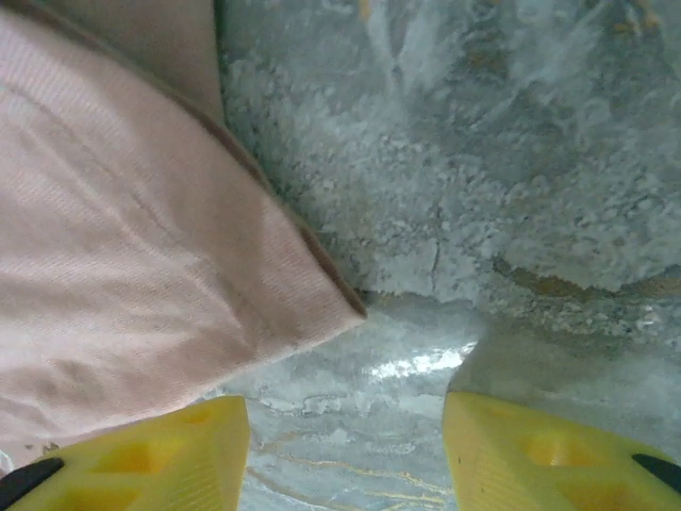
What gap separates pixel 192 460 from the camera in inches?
2.54

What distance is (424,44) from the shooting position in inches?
2.55

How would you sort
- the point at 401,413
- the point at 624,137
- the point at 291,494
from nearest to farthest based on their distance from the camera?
the point at 624,137 → the point at 401,413 → the point at 291,494

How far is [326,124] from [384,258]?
0.091 feet

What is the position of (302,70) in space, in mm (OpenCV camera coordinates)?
(-7, -33, 73)

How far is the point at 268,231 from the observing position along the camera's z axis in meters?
0.08

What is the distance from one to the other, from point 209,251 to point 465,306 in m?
0.05

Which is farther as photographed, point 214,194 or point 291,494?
point 291,494

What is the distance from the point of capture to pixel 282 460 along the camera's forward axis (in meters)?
0.12

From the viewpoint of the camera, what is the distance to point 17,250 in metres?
0.08

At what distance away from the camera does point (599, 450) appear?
65mm

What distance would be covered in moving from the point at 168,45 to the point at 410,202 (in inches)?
1.99

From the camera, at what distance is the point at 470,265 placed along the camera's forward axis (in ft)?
0.25

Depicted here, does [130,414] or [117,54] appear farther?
[130,414]

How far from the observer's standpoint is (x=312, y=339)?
89 millimetres

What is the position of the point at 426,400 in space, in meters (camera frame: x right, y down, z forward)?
(0.019, 0.033, 0.094)

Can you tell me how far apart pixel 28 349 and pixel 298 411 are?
6.9cm

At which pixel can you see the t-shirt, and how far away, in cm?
[129, 245], 8.1 cm
